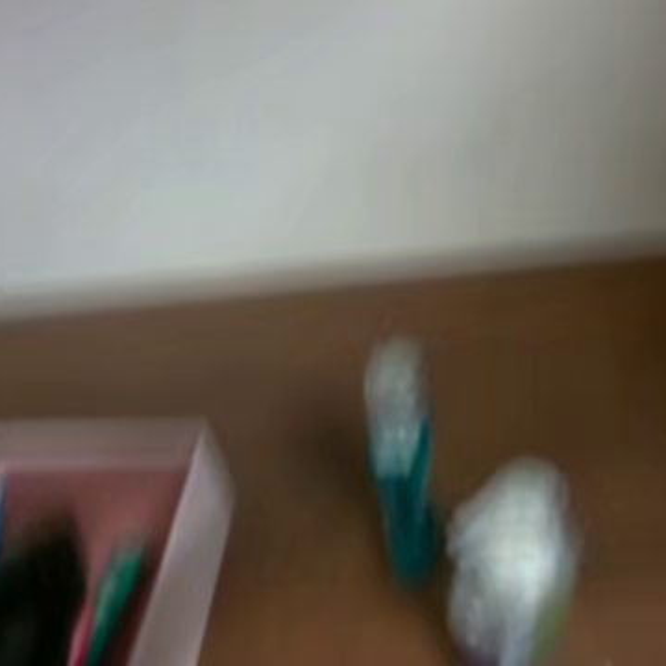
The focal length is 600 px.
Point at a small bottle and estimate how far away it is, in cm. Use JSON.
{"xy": [411, 470], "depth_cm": 35.9}
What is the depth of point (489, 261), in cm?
73.1
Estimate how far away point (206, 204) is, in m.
0.674
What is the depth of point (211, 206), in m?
0.676
